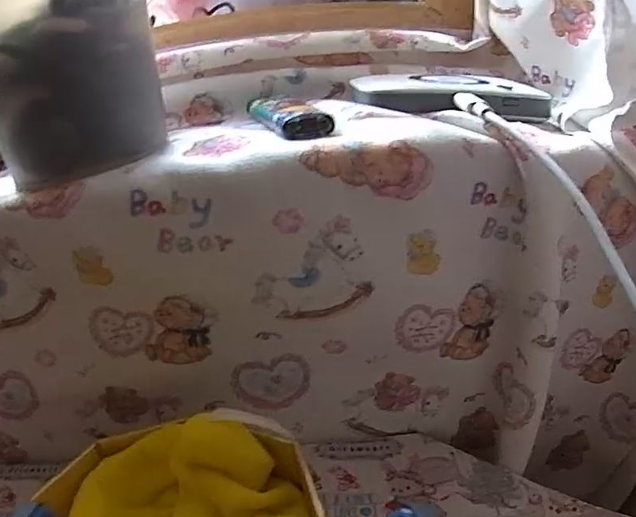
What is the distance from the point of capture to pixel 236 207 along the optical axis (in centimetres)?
17.8

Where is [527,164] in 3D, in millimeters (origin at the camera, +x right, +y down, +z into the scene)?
(83, -41, 182)

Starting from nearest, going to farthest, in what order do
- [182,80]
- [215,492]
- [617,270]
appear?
[617,270]
[215,492]
[182,80]

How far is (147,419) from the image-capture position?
0.719 feet

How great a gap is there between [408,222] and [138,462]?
0.15 metres

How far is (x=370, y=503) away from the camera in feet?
0.66

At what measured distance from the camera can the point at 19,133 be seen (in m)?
0.18

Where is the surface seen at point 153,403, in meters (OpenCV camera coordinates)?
(-0.077, 0.067, 0.216)

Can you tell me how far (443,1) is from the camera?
1.021 feet

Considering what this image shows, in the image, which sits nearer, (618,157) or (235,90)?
(618,157)

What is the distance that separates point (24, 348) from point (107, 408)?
0.05 metres

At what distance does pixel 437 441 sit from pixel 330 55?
0.732 feet

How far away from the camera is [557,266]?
190 mm

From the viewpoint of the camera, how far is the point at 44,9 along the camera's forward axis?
0.509ft

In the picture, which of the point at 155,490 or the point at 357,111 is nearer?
the point at 155,490

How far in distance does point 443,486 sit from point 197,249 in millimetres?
155

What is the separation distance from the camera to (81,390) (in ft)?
0.68

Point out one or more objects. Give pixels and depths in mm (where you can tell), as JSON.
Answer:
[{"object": "padded bear-print ledge", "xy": [309, 315], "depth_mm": 202}, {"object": "lighter", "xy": [293, 116], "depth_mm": 196}, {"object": "white cable", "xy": [621, 268]}]
